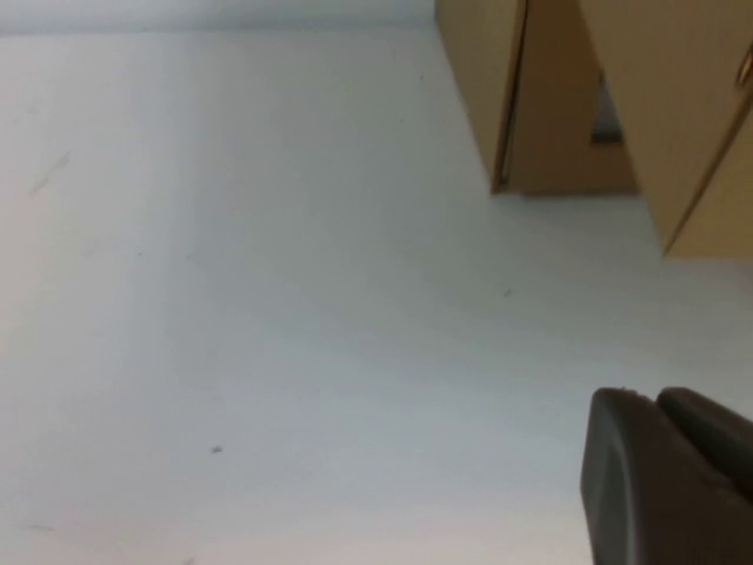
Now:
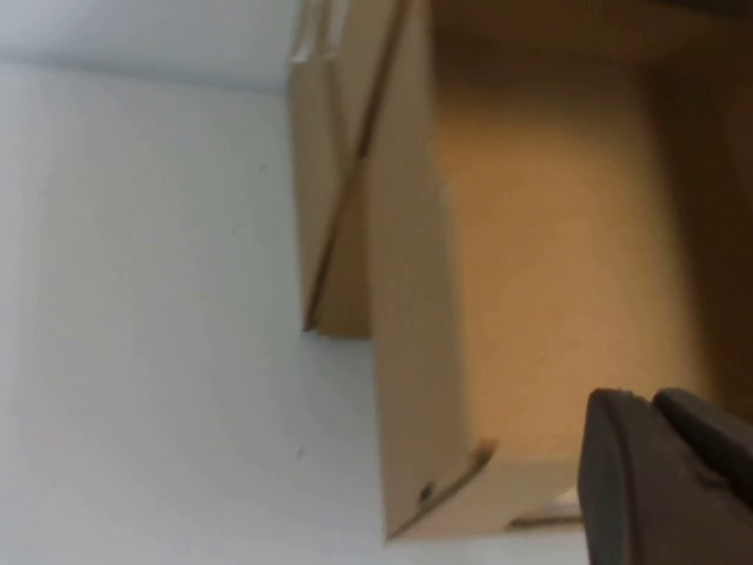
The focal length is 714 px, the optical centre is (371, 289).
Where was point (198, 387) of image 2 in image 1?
[380, 244]
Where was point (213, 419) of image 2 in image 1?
[402, 269]
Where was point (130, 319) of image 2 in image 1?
[300, 194]
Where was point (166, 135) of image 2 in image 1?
[321, 61]
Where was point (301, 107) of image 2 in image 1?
[460, 0]
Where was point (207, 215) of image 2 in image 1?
[370, 114]
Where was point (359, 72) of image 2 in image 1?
out of view
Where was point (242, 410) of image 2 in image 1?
[434, 261]
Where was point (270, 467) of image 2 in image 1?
[475, 308]
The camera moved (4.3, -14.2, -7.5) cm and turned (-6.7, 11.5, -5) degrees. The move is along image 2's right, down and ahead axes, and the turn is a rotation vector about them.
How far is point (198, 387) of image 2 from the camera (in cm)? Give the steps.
Same point in image 1: (380, 244)
Lens distortion: small
Corrected for the turn = (380, 244) rotated by (6.7, -11.5, 5) degrees = (242, 152)
Parallax in y = 152 − 387 = -235 px
Pixels from centre = 152 − 289 = -137 px
Depth = (focal length × move down − pixels from centre × move ahead) ÷ parallax = (714 × (-14.2) − (-137) × (-7.5)) ÷ (-235) = (-10138.8 − 1027.5) ÷ (-235) = -11166.3 ÷ (-235) = 47.5 cm
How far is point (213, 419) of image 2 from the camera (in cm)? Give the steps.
Same point in image 1: (402, 269)
Lens distortion: small
Corrected for the turn = (402, 269) rotated by (6.7, -11.5, 5) degrees = (263, 180)
Parallax in y = 180 − 419 = -239 px
Pixels from centre = 180 − 289 = -109 px
Depth = (focal length × move down − pixels from centre × move ahead) ÷ parallax = (714 × (-14.2) − (-109) × (-7.5)) ÷ (-239) = (-10138.8 − 817.5) ÷ (-239) = -10956.3 ÷ (-239) = 45.8 cm
